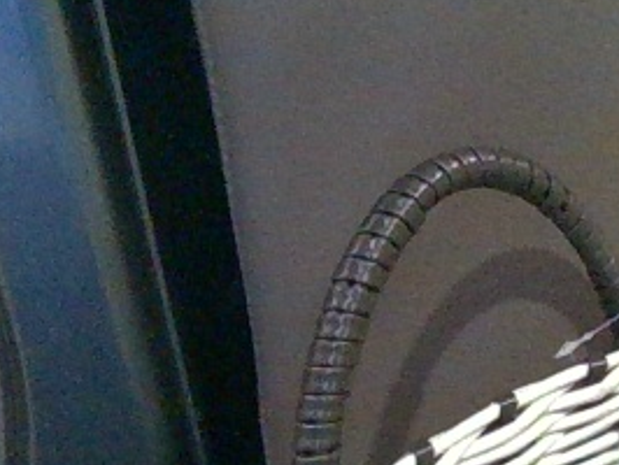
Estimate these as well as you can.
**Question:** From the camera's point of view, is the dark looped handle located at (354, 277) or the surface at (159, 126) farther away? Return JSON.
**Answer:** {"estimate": "surface at (159, 126)"}

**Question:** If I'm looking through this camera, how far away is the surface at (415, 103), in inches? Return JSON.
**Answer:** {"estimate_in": 11.4}

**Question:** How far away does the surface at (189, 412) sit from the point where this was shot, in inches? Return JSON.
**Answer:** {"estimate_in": 13.5}

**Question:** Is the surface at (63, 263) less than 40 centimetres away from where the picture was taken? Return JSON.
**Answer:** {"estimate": true}

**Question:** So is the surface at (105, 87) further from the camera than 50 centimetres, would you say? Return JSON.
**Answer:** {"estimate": false}

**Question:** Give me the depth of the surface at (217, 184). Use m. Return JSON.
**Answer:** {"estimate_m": 0.322}

